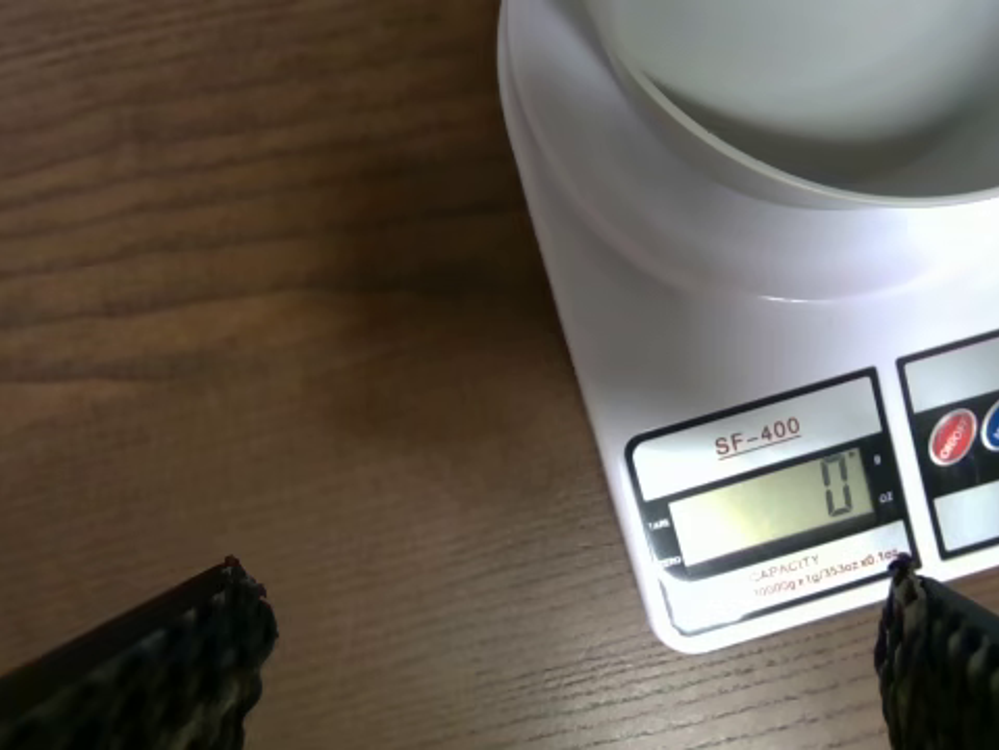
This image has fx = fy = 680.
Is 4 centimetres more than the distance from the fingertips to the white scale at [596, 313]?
no
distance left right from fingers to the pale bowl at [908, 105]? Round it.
About 8 centimetres to the right, I think.
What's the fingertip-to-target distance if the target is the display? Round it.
It's 9 centimetres.
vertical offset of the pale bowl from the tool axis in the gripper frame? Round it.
Nudge it 6 centimetres up.
